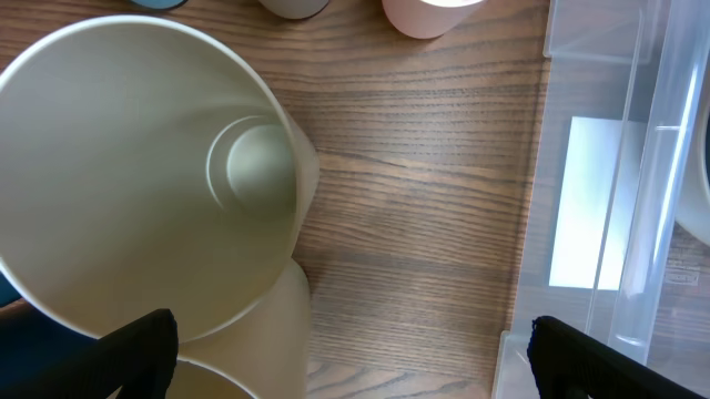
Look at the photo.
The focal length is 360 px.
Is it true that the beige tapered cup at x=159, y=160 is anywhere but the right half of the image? yes
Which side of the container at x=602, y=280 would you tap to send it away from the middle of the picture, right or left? left
